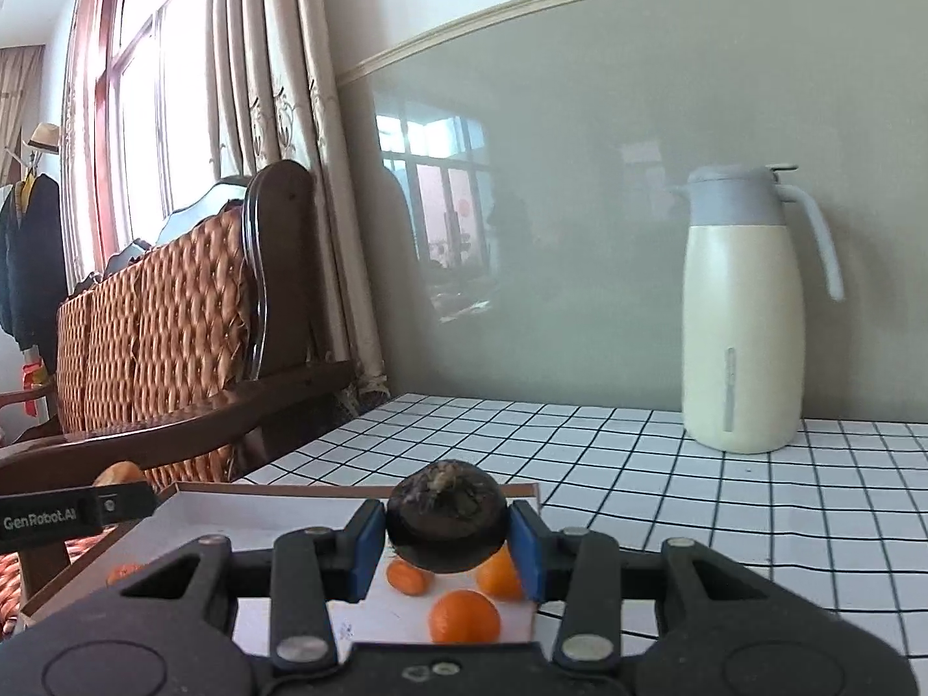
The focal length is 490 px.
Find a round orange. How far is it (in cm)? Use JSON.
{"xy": [420, 584], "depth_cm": 29.1}
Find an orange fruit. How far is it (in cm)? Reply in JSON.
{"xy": [464, 615], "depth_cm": 23.2}
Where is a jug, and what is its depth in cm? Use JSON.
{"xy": [741, 293], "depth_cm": 36.5}
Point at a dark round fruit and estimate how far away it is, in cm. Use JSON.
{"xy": [449, 513], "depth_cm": 12.8}
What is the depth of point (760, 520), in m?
0.30
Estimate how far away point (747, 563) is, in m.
0.26
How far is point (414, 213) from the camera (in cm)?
69.1
